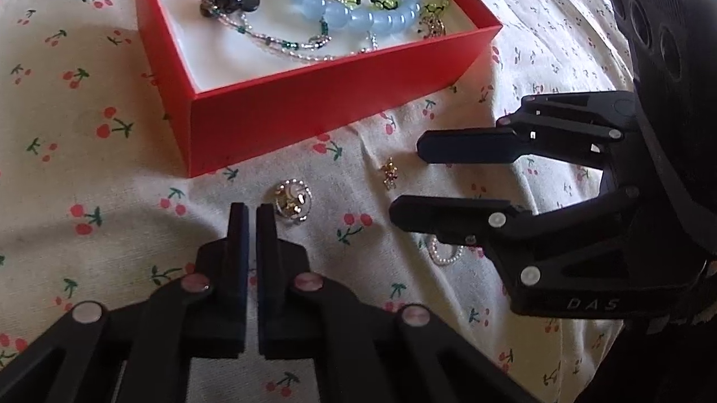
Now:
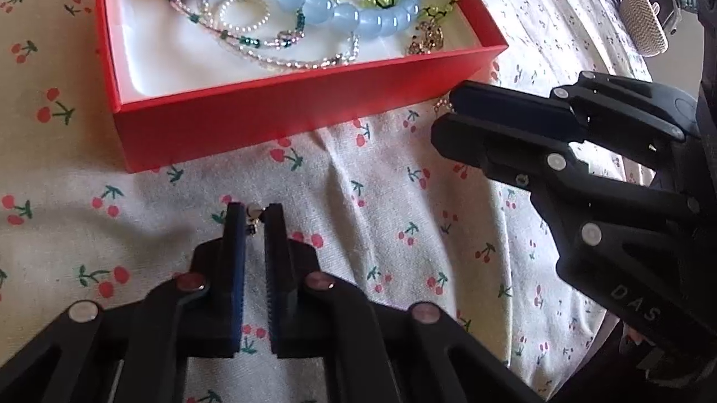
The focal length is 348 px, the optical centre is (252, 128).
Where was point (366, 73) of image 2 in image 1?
[388, 60]
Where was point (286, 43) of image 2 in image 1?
[318, 45]
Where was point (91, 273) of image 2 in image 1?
[164, 272]
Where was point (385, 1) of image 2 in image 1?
[390, 4]
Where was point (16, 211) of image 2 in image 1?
[86, 219]
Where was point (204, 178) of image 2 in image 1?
[258, 172]
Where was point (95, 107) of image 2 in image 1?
[151, 121]
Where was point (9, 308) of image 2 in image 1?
hidden
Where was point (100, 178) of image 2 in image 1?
[164, 182]
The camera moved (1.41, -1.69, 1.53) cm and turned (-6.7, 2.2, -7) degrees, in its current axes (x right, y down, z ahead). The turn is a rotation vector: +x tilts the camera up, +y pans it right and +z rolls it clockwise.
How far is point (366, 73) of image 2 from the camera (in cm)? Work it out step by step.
Match in image 1: (388, 60)
Lens distortion: too large to triangulate
Estimated depth: about 10.6 cm
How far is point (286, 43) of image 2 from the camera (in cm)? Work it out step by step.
Match in image 1: (318, 45)
Lens distortion: small
Corrected for the turn = (318, 45) rotated by (6.7, -2.2, 7) degrees = (319, 10)
Disparity in x = 319 - 286 = 33 px
Pixels from centre = 319 - 252 = 67 px
Depth = (focal length * move right - pixels from centre * move ahead) / disparity = (348 * 1.41 - 67 * 1.53) / 33 = (490.68 - 102.51) / 33 = 388.17 / 33 = 11.8 cm
